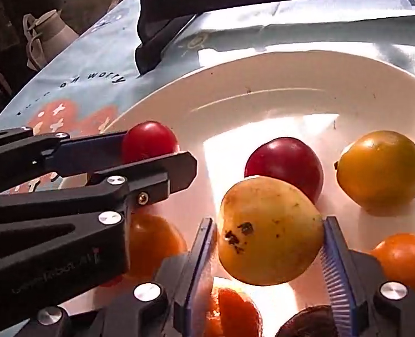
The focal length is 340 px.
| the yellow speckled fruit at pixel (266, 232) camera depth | 4.0 inches |
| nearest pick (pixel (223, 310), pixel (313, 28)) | pixel (223, 310) |
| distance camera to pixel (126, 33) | 18.3 inches |
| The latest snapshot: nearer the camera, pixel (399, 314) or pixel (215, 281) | pixel (399, 314) |
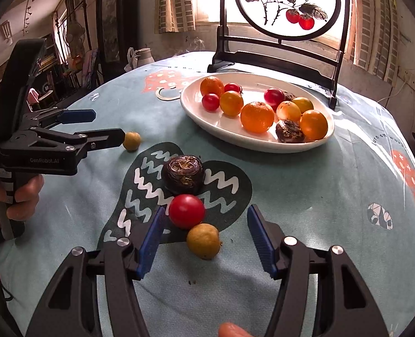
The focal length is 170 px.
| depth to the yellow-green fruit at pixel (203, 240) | 4.6 inches |
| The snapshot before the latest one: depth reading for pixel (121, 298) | 3.1 inches |
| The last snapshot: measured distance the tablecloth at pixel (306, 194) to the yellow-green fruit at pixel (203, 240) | 4.7 inches |
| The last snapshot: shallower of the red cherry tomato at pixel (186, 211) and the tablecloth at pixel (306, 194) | the red cherry tomato |
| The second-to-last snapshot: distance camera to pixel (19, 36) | 52.1 inches |
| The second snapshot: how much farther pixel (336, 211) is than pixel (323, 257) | 2.9 inches |
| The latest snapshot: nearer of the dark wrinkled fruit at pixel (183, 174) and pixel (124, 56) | the dark wrinkled fruit at pixel (183, 174) |
